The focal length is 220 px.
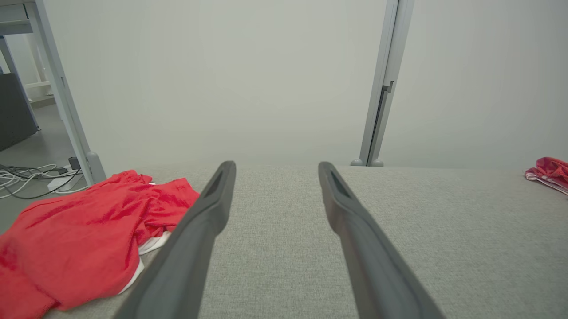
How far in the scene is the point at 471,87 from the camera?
62.9 centimetres

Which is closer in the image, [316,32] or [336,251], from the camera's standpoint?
[336,251]

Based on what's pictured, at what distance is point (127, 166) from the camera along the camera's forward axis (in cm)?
79.9

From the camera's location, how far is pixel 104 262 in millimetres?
206

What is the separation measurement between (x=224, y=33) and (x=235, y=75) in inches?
4.52

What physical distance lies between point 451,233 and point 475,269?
52mm

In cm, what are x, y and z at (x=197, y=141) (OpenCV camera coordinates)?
(-29.9, -4.6, 74.5)

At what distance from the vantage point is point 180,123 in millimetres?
718

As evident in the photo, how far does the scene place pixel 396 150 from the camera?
2.398 feet

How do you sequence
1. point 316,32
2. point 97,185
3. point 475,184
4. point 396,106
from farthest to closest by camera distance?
point 396,106, point 316,32, point 475,184, point 97,185

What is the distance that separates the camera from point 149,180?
0.375m

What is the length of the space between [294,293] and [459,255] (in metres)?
0.192

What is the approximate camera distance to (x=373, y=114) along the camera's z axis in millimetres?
684

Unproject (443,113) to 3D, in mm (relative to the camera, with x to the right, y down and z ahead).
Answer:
(497, -130, 668)

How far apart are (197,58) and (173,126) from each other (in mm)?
240

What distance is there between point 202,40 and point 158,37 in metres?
0.128

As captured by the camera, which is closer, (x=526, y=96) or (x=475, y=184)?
(x=475, y=184)

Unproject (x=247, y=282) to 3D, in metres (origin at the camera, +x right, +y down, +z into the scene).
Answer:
(-0.036, 0.127, 0.214)

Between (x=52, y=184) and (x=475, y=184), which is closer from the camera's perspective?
(x=475, y=184)

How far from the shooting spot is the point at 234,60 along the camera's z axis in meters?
0.627

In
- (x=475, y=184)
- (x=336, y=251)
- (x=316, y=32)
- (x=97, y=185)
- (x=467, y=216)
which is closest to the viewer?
(x=336, y=251)

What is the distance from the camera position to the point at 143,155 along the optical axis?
2.556 feet

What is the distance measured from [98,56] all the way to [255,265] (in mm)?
790
